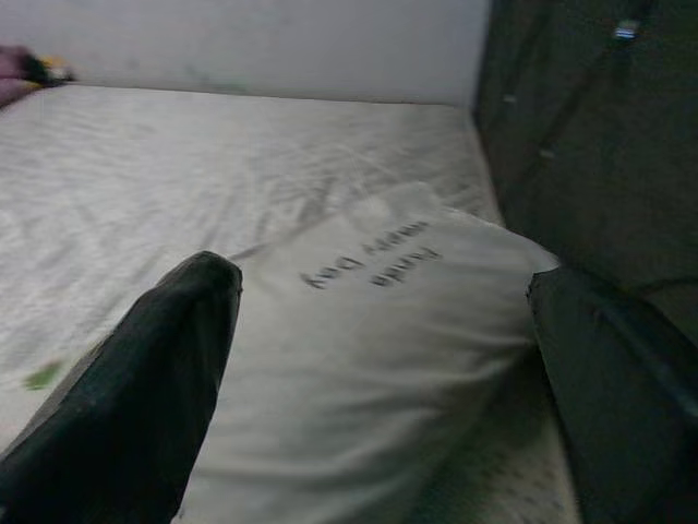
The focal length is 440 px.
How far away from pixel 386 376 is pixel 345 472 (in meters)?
0.079

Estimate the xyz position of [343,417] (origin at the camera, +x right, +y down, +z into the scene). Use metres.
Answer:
(-0.005, 0.119, 0.332)

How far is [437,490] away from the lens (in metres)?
0.425

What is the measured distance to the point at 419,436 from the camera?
13.90 inches

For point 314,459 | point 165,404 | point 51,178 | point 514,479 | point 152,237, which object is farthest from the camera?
point 51,178

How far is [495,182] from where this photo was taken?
33.96 inches

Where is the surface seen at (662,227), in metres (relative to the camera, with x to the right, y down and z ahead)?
(0.233, -0.023, 0.329)

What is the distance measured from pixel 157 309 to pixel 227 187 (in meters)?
0.868

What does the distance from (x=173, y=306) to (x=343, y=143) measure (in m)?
1.031

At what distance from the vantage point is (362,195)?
0.875 m

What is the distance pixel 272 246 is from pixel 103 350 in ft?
1.494

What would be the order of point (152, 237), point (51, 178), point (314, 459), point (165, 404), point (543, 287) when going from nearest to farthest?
1. point (165, 404)
2. point (543, 287)
3. point (314, 459)
4. point (152, 237)
5. point (51, 178)

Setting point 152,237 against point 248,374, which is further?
point 152,237

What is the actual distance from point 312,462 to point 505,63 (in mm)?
843

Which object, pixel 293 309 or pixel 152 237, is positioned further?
pixel 152 237

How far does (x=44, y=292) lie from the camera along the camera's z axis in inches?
25.56

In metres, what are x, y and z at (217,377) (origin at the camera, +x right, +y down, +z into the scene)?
(-0.026, 0.023, 0.087)

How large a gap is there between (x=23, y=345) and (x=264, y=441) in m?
0.446

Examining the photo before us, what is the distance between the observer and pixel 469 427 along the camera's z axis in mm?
413

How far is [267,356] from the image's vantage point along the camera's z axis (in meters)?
0.355

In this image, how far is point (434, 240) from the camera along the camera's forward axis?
1.555ft

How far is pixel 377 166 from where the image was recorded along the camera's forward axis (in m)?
0.968

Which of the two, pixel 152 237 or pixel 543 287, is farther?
pixel 152 237
